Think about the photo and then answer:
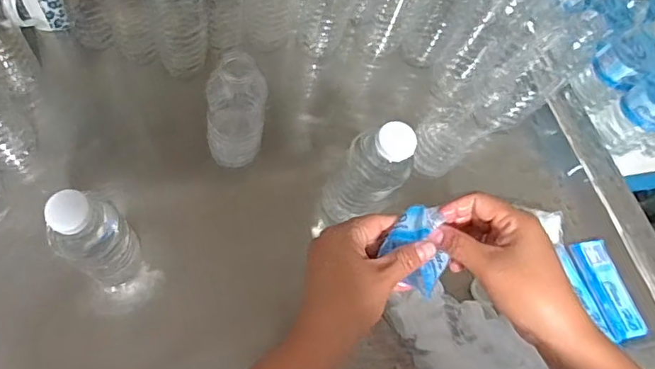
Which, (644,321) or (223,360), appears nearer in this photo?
(223,360)

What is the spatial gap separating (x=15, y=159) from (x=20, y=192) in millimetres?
38

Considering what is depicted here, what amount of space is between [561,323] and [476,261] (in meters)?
0.064

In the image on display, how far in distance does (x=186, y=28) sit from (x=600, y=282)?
0.525 metres

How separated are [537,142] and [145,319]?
49.9 cm

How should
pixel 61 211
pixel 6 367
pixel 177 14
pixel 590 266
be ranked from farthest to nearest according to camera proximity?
pixel 590 266
pixel 177 14
pixel 6 367
pixel 61 211

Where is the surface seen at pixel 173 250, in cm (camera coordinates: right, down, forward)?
(-16.4, 6.9, 50.6)

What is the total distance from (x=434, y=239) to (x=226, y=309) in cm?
22.8

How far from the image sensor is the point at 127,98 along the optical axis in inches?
25.49

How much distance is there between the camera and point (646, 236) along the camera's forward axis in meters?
0.612

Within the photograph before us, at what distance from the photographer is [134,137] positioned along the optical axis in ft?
2.192

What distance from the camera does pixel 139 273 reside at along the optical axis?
19.39 inches

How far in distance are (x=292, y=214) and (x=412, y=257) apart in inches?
7.95

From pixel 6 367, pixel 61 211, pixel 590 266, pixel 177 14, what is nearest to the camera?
pixel 61 211

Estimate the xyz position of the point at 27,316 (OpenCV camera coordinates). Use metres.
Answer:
(-0.302, 0.134, 0.466)

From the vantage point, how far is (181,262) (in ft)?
1.660

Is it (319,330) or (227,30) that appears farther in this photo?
(227,30)

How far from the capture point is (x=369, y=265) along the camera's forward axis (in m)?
0.366

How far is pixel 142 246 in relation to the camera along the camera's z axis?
1.636 feet

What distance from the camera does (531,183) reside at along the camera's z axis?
623mm

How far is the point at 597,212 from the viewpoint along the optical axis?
619 mm

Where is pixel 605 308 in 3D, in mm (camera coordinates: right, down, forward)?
(278, 124, 564)

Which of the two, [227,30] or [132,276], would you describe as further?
[227,30]
